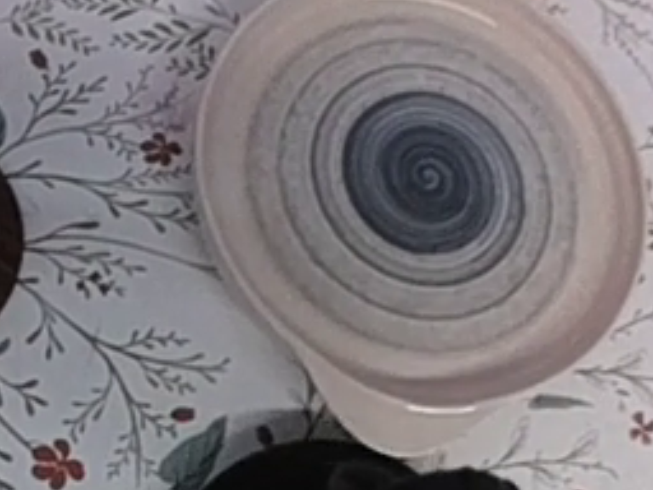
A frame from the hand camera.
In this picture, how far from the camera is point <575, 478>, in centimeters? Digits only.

33.3

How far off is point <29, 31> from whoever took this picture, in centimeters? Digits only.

33.7

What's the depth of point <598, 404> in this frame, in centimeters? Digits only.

34.5

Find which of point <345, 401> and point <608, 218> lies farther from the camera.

point <608, 218>

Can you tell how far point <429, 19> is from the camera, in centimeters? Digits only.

36.4

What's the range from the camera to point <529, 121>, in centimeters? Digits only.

36.3

